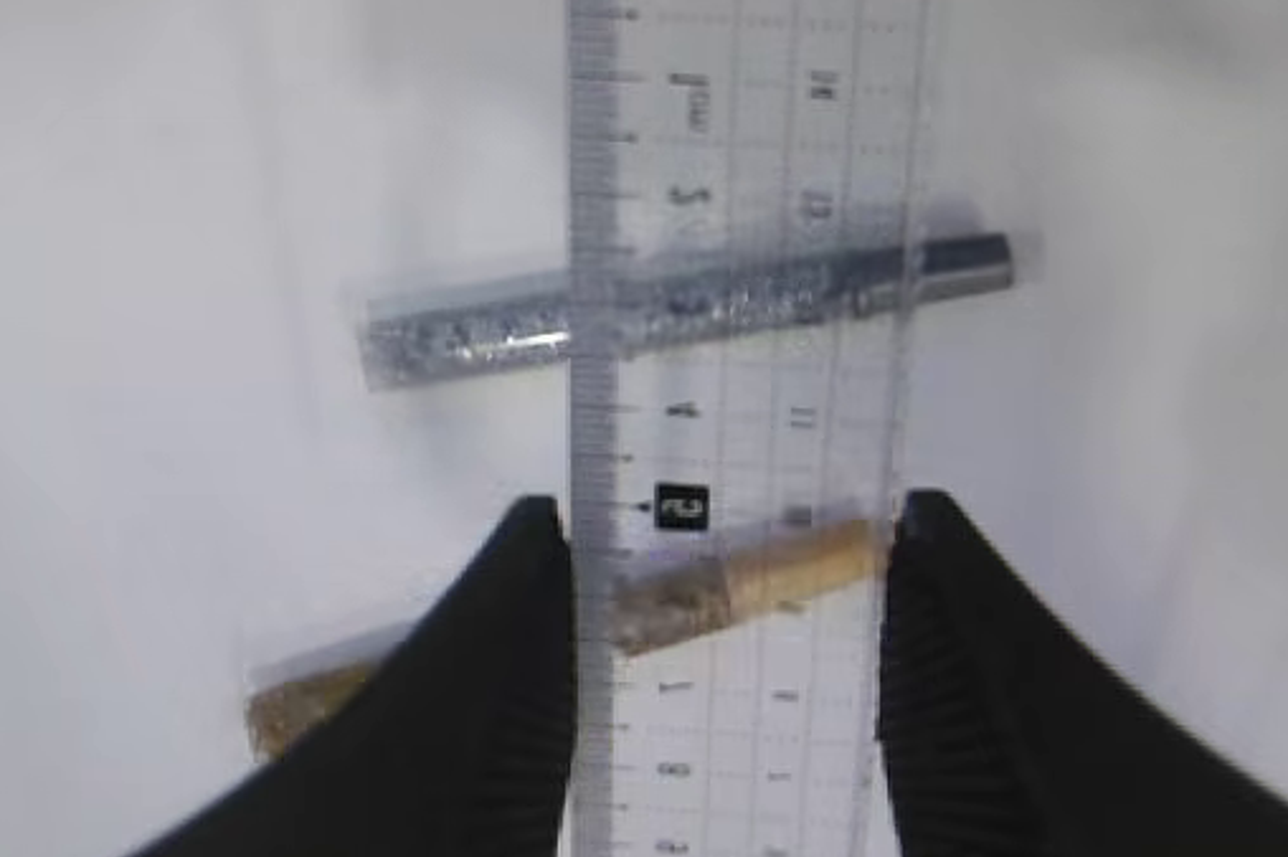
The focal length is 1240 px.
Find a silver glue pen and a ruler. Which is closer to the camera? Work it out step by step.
Silver glue pen: at (417, 348), depth: about 25.0 cm
Ruler: at (744, 24), depth: about 10.2 cm
Compare the depths: 10.2 < 25.0
Closer to the camera: ruler
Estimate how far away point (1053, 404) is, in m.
0.26
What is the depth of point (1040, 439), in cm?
26.3
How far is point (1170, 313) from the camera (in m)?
0.26
